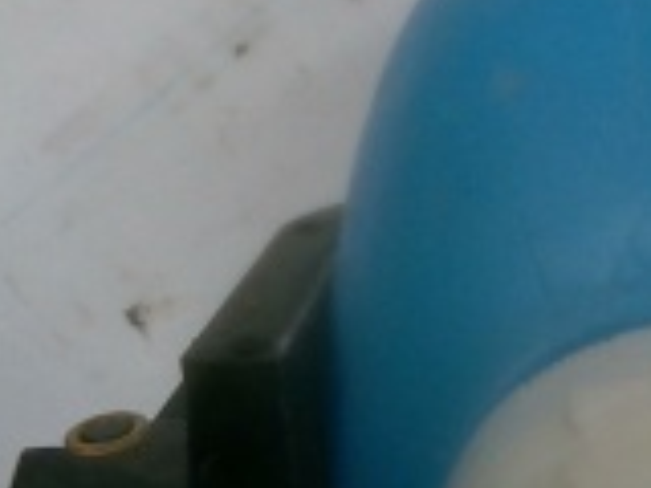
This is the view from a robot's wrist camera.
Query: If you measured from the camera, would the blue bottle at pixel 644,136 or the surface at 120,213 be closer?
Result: The blue bottle at pixel 644,136.
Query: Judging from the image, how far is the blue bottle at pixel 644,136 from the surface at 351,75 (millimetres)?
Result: 160 mm.
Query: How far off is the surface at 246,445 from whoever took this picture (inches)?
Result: 3.1 in.
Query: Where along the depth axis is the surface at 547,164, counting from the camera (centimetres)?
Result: 7.5 cm.
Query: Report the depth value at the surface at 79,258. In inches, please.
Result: 9.9 in.
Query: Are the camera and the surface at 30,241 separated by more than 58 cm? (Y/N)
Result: N.
